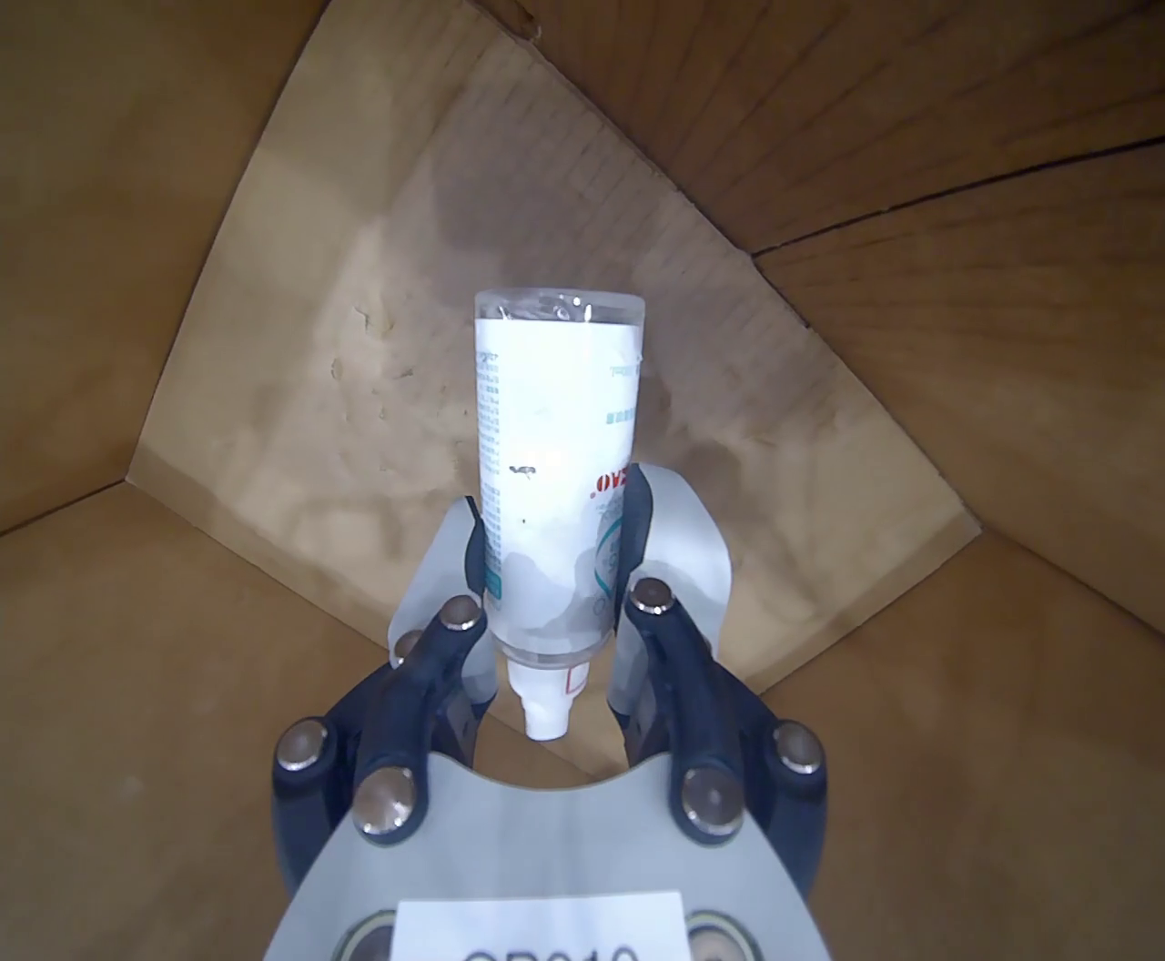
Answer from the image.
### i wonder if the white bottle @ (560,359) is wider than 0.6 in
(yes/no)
yes

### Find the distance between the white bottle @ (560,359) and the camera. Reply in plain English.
Roughly 3.3 in.

